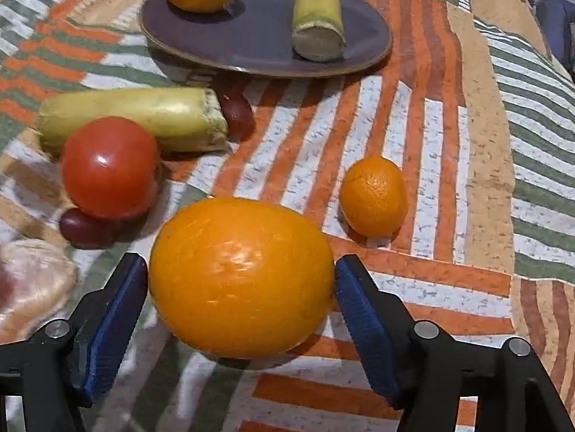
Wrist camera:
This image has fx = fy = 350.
Width across the big orange at (x=239, y=274), please. Report lengths in mm. A rough figure will do. Reply in plain English.

The big orange at (x=239, y=274) is approximately 59 mm in width.

closer one? the tomato at (x=108, y=161) / the big orange at (x=239, y=274)
Reply in plain English.

Looking at the tomato at (x=108, y=161) and the big orange at (x=239, y=274), the camera sits closer to the big orange.

